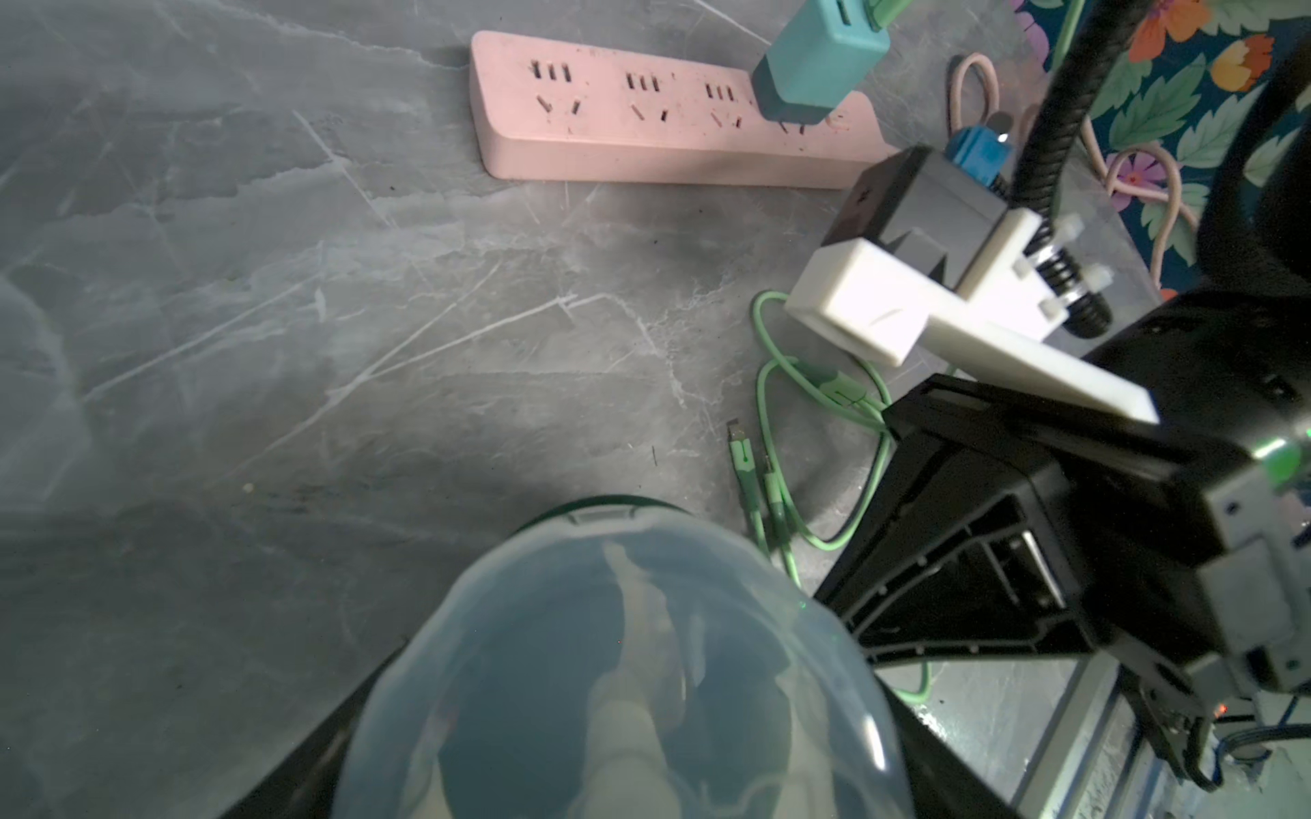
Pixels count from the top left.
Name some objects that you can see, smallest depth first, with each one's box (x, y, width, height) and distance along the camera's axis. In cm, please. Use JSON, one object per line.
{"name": "pink power strip", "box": [470, 31, 424, 158], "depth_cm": 18.2}
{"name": "teal charger", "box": [752, 0, 158, 125], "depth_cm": 19.7}
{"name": "green charging cable", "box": [728, 418, 42, 142], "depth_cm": 21.6}
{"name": "green charging cable", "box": [729, 291, 202, 415], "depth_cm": 25.3}

